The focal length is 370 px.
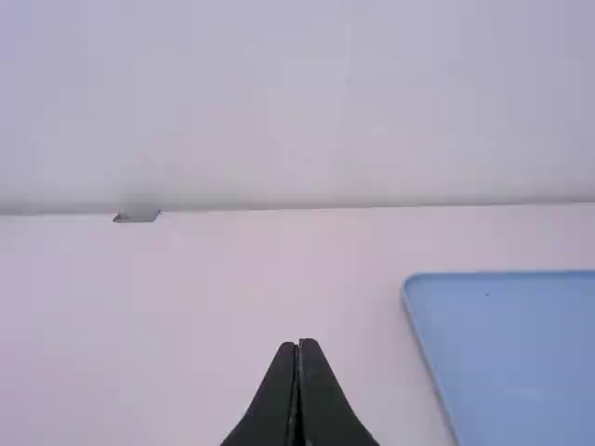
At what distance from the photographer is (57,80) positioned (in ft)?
1.663

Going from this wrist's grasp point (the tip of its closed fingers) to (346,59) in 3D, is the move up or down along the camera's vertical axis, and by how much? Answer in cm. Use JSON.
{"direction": "up", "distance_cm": 26.4}

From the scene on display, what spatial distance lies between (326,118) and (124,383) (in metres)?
0.418

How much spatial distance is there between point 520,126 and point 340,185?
28.3 cm

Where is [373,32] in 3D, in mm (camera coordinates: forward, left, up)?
(479, -99, 259)

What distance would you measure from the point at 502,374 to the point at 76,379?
37.0 cm

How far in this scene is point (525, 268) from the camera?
0.442 metres

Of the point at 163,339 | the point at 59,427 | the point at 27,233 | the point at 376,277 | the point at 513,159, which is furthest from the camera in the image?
the point at 513,159

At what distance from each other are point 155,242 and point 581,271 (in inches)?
21.19

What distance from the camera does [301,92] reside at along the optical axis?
51.8cm

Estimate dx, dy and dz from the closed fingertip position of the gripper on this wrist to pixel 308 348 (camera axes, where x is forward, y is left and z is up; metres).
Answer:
(-0.006, -0.002, 0.005)

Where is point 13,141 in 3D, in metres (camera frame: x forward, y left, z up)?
(0.551, 0.436, 0.131)

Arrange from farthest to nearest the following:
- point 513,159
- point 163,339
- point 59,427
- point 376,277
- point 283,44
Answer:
point 513,159
point 283,44
point 376,277
point 163,339
point 59,427

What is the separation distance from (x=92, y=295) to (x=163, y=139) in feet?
0.835

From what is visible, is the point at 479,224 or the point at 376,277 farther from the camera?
the point at 479,224

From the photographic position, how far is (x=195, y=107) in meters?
0.527

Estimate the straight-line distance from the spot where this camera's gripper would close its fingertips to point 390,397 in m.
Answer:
0.242

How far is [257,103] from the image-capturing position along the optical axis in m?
0.525

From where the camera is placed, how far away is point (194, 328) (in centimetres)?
36.5

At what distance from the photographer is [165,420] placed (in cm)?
28.3

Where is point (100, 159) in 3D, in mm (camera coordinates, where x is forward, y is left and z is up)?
(566, 309, 107)

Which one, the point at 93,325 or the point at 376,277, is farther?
the point at 376,277

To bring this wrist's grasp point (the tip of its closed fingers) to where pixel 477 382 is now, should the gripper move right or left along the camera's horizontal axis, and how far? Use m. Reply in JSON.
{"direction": "right", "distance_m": 0.151}

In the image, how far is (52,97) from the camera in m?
0.519

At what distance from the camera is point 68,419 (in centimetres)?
28.4

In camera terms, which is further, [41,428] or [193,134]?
[193,134]

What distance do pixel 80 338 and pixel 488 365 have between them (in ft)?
1.261
